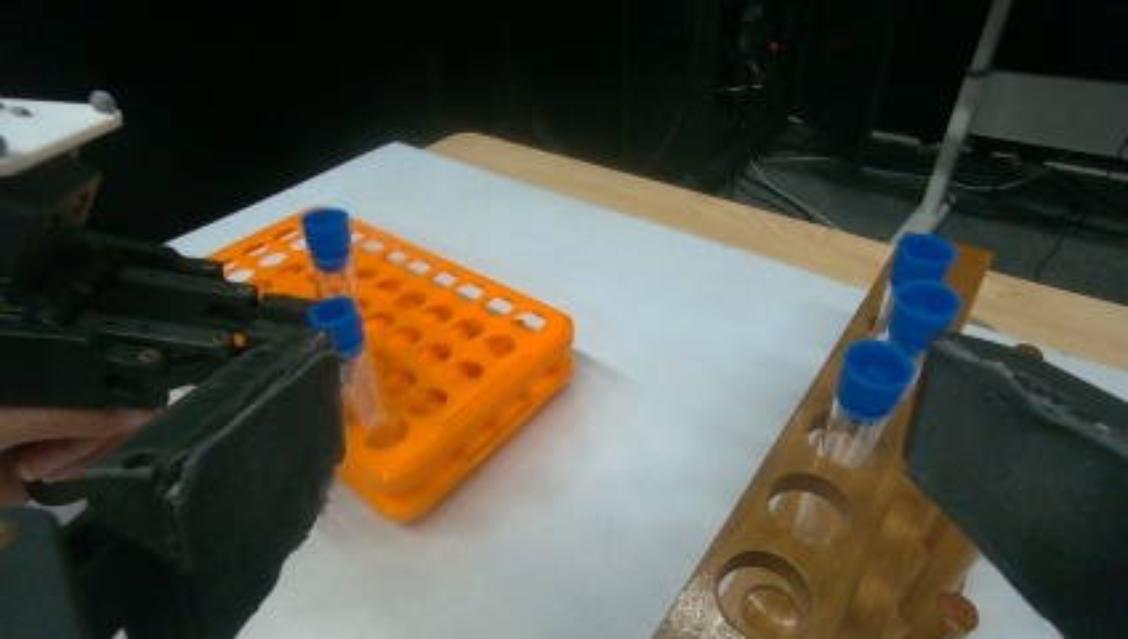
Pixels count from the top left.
The maximum extent of the blue cap seen at <879, 371> is roughly 2.1 cm.
